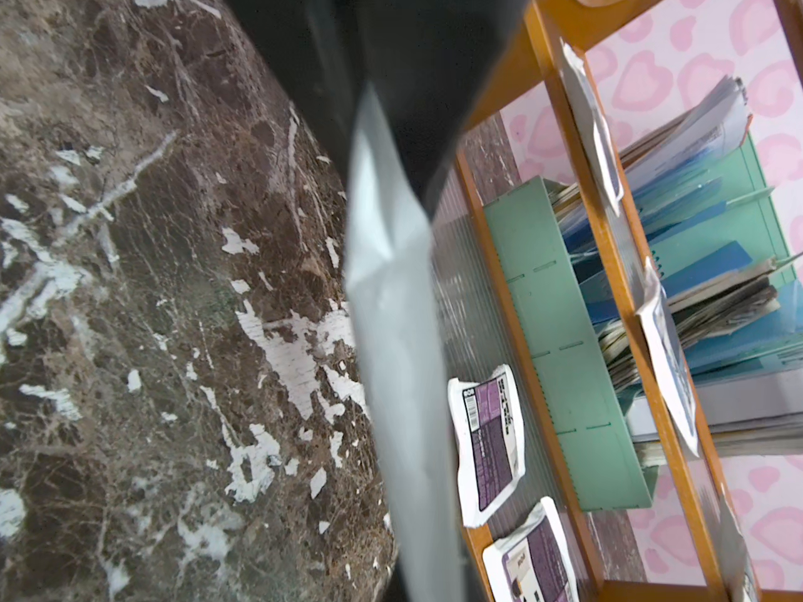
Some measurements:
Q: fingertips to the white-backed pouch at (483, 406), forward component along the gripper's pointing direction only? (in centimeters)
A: 19.1
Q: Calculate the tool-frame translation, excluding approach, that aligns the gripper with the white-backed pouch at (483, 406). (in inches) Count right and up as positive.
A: 1.4, -4.0
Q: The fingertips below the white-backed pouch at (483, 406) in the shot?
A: yes
